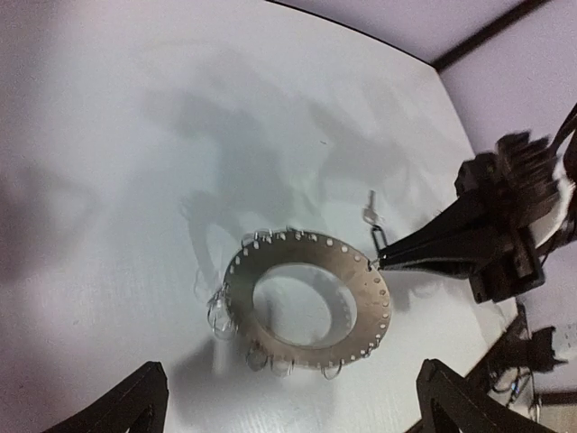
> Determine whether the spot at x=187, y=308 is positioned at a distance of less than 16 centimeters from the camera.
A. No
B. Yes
A
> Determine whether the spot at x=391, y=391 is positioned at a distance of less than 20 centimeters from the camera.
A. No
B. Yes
A
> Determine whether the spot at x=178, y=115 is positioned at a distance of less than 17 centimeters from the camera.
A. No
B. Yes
A
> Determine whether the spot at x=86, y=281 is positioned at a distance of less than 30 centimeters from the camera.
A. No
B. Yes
B
